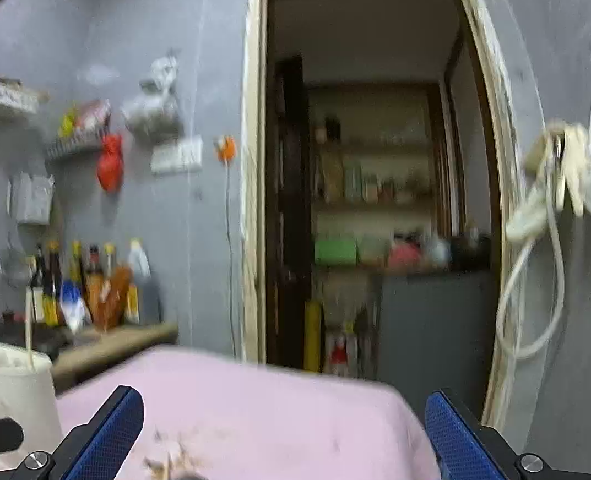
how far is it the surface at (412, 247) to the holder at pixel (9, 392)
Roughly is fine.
approx. 187 cm
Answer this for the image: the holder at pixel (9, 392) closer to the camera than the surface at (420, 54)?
yes
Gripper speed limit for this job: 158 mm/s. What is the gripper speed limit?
158 mm/s
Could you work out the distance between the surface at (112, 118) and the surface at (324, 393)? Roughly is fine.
approx. 110 cm
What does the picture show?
A kitchen with a pink-covered surface in front, bottles on a counter at the left, and an open doorway leading to a room with stocked shelves.
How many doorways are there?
There is one doorway.
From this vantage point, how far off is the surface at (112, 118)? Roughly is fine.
approx. 102 cm
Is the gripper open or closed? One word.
Open
